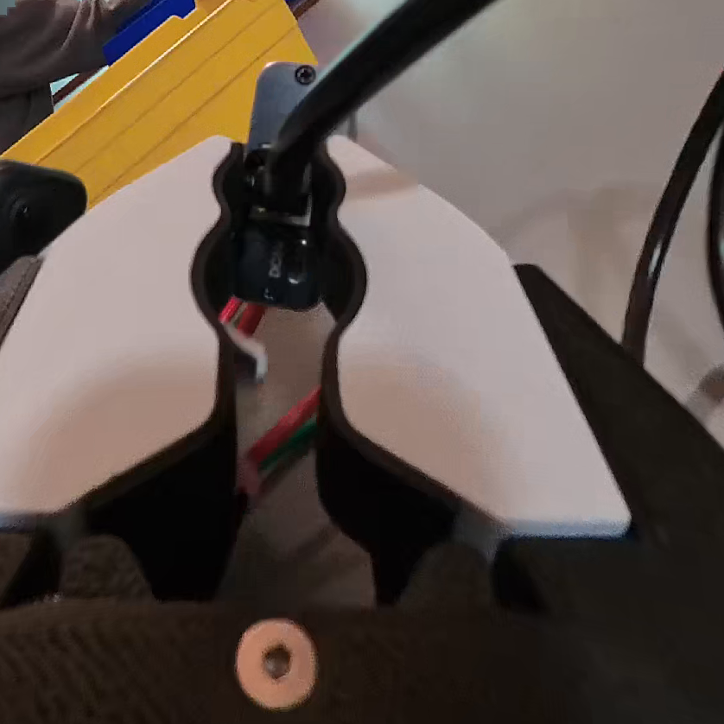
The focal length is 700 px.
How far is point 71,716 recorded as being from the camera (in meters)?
0.05

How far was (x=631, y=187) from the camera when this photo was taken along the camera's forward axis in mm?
262

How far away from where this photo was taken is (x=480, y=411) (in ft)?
0.27

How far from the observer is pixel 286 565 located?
0.792 ft

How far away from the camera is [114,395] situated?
0.08m

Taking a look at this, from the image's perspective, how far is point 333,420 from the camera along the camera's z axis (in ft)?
0.26

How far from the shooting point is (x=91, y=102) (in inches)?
25.02
